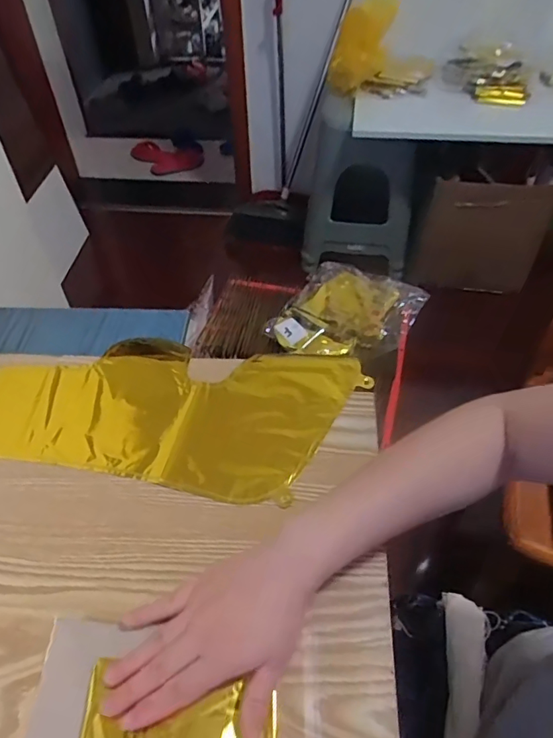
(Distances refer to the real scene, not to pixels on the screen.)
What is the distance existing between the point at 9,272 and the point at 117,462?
1.238 metres

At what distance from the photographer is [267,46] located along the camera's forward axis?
173.6 cm

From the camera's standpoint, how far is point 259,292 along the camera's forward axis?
99.9 cm

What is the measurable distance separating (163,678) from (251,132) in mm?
2201

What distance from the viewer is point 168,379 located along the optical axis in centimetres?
51.1

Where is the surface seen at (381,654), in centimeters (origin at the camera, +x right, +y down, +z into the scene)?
(7.3, 19.8, 34.3)

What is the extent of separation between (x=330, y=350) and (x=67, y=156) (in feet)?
6.044

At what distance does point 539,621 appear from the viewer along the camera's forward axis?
0.549 meters

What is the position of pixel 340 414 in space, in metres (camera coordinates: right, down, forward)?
(0.062, 0.045, 0.494)

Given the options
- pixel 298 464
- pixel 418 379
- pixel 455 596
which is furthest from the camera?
pixel 418 379

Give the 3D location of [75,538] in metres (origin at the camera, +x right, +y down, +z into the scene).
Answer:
(-0.166, 0.140, 0.406)

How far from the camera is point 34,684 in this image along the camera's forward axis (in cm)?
33.1

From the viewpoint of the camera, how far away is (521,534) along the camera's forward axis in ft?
2.583

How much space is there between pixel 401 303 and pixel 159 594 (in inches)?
26.97

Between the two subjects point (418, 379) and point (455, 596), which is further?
point (418, 379)

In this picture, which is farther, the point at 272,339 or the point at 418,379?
the point at 418,379

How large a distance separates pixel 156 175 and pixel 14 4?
2.636 feet

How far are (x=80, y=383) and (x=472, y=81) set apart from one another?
2040mm

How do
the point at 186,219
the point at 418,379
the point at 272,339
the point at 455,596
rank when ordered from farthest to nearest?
the point at 186,219 > the point at 418,379 > the point at 272,339 > the point at 455,596

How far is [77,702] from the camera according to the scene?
323 mm

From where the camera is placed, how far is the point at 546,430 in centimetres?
36.2

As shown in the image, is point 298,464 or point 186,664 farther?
point 298,464

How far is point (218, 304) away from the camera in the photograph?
95.4 centimetres
